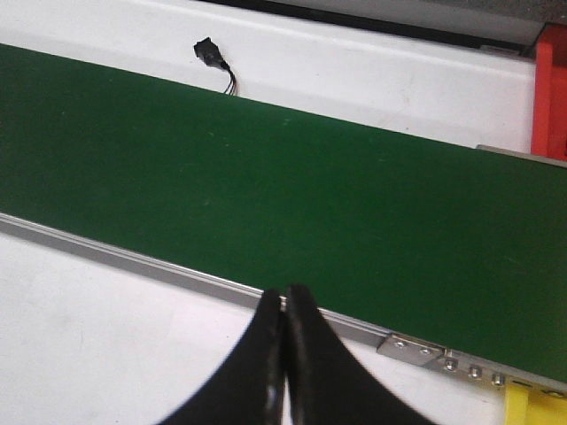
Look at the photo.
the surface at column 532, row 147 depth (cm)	36.2
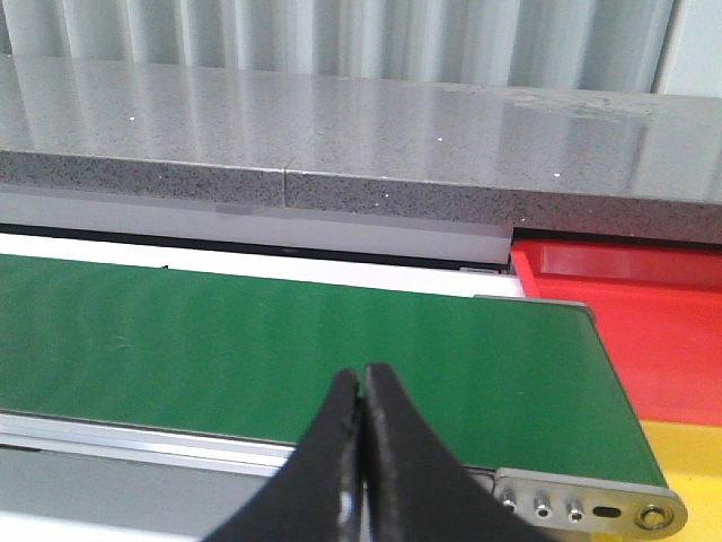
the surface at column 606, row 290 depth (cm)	51.4
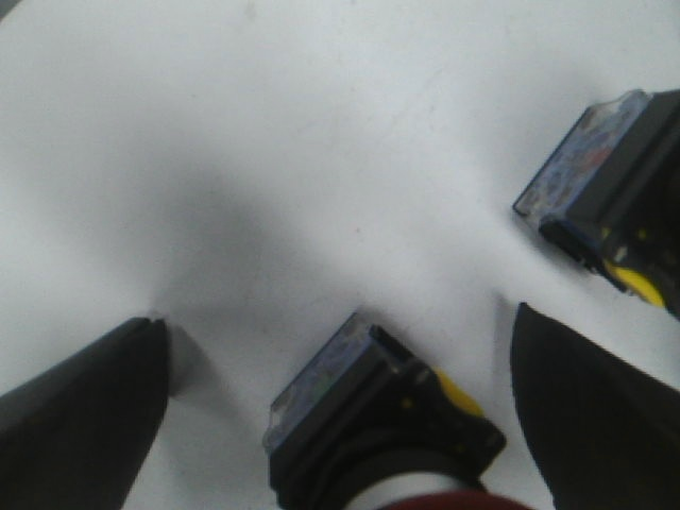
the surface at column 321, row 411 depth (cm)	10.3
